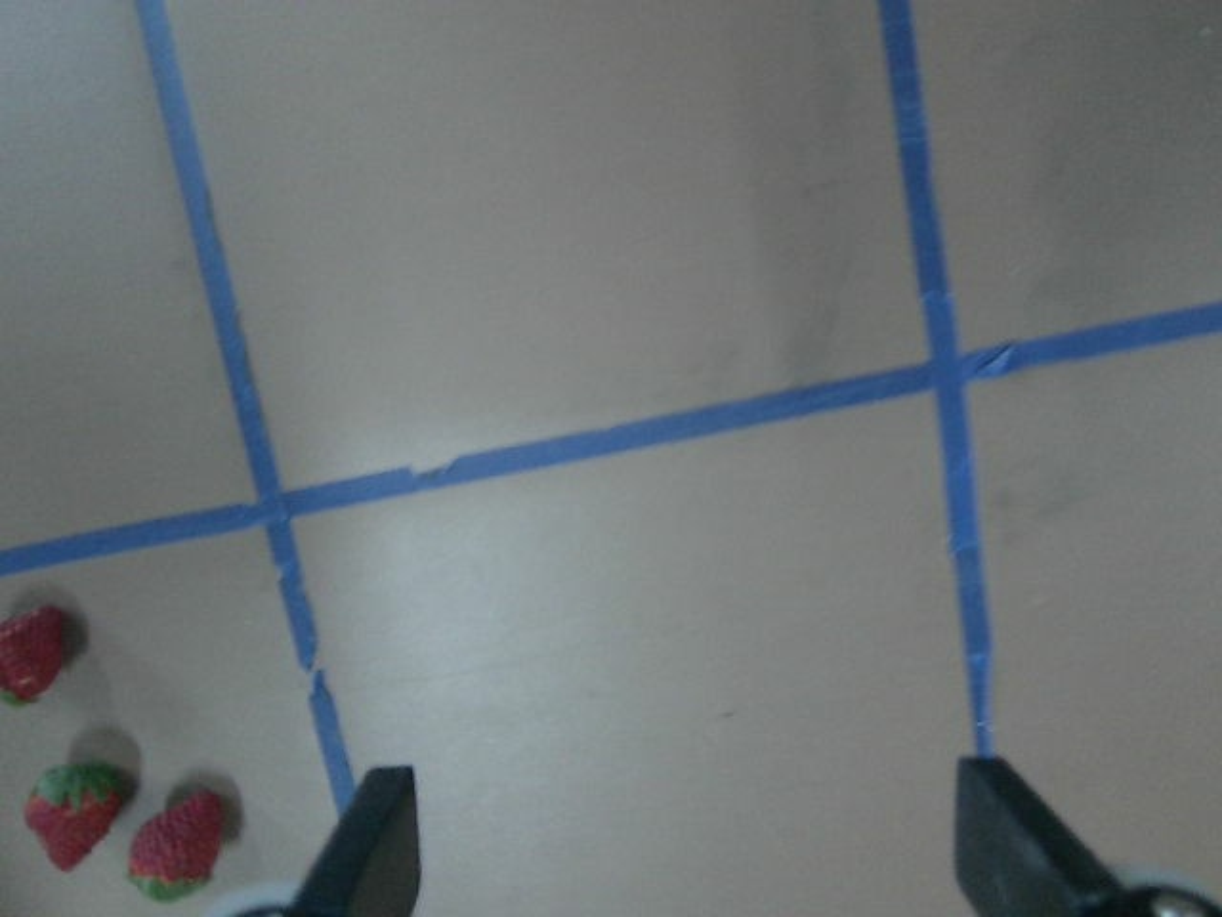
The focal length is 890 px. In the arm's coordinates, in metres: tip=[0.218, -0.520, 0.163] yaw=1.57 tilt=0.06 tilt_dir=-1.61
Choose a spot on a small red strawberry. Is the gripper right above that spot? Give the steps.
Small red strawberry: pixel (73, 803)
Where the gripper would land: (680, 574)
Offset right in the picture ~ -0.226 m
Offset up in the picture ~ -0.080 m
Picture right, in the arm's axes = (cos(yaw), sin(yaw)) = (cos(1.57), sin(1.57)) = (0.001, 1.000)
Picture up, in the arm's axes = (-sin(yaw), cos(yaw)) = (-1.000, 0.001)
Move = offset right * picture right + offset up * picture up = -0.226 * (0.001, 1.000) + (-0.080) * (-1.000, 0.001) = (0.080, -0.226) m
New position = tip + move = (0.218, -0.520) + (0.080, -0.226) = (0.298, -0.746) m
Distance to move = sqrt(0.080**2 + (-0.226)**2) = 0.240 m
Lined up (within 0.02 m)? 0.240 >= 0.02, so no
